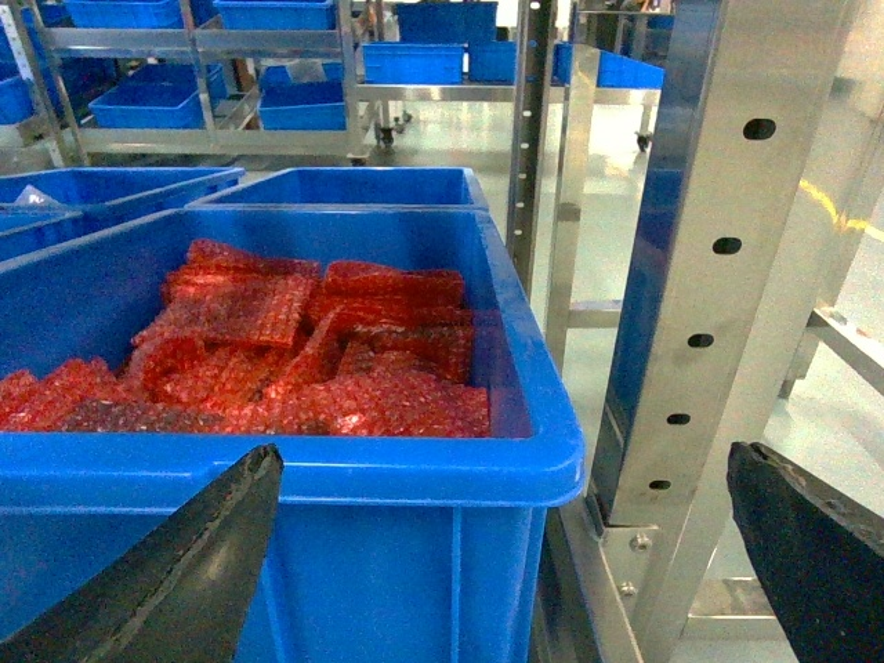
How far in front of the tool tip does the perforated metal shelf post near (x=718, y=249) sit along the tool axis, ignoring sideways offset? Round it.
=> 16 centimeters
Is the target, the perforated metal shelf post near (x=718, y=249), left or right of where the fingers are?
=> right
